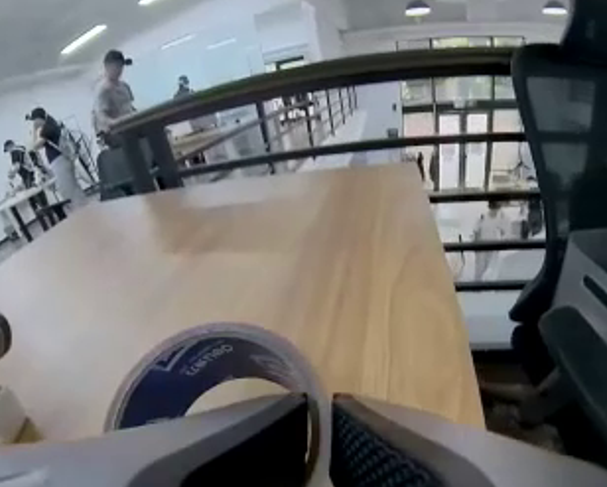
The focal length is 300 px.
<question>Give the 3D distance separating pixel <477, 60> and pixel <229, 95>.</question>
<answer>The distance is about 26.4 in.</answer>
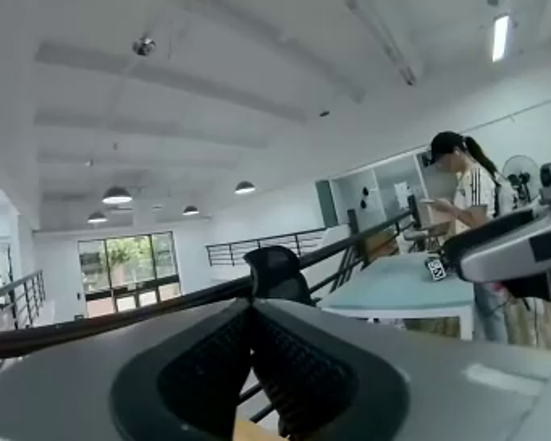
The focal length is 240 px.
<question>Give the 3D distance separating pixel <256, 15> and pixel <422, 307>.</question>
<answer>The distance is about 124.0 in.</answer>
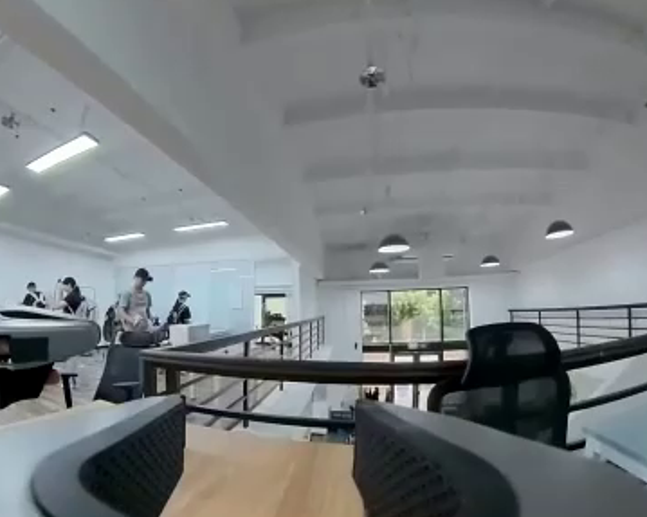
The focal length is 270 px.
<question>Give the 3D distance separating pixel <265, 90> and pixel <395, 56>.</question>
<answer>The distance is about 57.2 in.</answer>
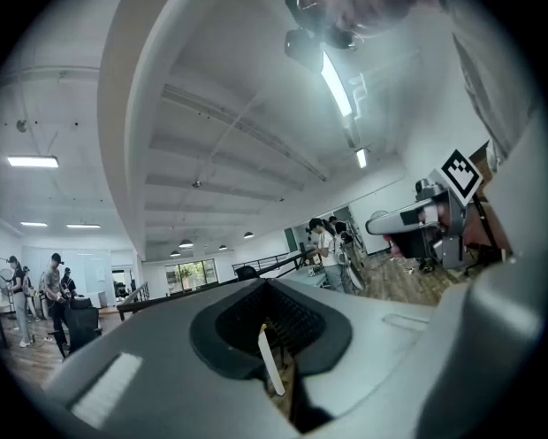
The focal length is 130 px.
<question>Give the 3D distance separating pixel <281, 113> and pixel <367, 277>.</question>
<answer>The distance is about 152.9 in.</answer>
